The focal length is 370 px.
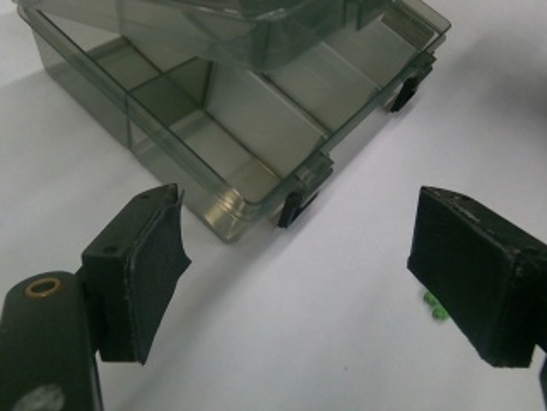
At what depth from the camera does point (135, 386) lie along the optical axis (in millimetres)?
128

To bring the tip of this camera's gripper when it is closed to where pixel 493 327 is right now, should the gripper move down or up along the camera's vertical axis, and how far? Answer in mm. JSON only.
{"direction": "down", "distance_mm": 20}

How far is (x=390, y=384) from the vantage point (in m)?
0.156

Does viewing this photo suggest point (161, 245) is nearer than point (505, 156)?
Yes

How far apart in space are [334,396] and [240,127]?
12.6 centimetres

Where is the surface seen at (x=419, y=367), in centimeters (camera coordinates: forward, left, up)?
(16.3, -6.4, -7.0)

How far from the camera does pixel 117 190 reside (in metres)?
0.159

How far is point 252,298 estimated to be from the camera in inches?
6.10

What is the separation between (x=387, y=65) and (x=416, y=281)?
123 millimetres

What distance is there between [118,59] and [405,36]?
6.97 inches

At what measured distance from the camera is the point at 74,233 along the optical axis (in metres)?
0.145

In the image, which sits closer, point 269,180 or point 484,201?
point 269,180

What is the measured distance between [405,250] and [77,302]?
0.536ft

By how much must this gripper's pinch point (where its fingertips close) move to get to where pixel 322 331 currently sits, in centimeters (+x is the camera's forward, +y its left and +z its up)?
(4.5, -1.5, -5.1)

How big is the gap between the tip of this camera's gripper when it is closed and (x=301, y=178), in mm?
39

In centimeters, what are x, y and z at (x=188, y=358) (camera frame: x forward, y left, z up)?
(13.7, 3.2, -5.7)

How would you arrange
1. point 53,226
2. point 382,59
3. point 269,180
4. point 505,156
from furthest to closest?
1. point 505,156
2. point 382,59
3. point 269,180
4. point 53,226

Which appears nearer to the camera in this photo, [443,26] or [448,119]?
[443,26]

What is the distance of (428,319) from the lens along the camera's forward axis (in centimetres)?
17.5

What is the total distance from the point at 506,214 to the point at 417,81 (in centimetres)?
9.6

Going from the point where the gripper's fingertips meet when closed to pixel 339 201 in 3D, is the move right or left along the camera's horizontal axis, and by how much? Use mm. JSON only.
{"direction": "right", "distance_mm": 28}

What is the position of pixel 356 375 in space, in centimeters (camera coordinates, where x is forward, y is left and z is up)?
(15.3, -3.4, -7.0)

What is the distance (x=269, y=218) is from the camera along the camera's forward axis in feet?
0.574

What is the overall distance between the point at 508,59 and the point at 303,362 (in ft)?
1.003

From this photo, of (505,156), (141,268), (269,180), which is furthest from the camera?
(505,156)

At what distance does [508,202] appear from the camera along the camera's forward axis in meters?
0.230

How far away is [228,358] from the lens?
141 mm
